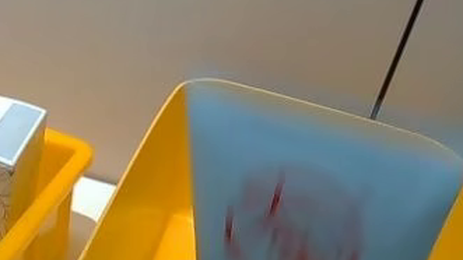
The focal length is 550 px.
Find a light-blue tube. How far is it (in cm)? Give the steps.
Position in the image: (308, 217)
Endpoints: (197, 248), (441, 229)
Span in the image = sqrt((441 - 197)**2 + (248 - 229)**2) = 245 px
Physical span ~ 6.8 cm
Depth = focal length * physical span / span in the image = 550 * 6.8 / 245 = 15.3 cm
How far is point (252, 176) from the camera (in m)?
0.146
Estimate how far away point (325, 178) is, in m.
0.139
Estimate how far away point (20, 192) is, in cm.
29.1
